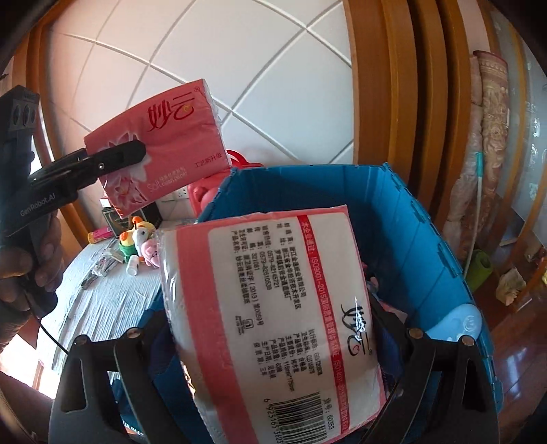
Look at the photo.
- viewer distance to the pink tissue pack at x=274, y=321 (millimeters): 75
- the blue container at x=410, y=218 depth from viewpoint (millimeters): 324
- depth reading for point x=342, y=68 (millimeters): 543
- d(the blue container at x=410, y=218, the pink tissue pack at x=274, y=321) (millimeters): 358
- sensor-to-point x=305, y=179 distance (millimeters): 524
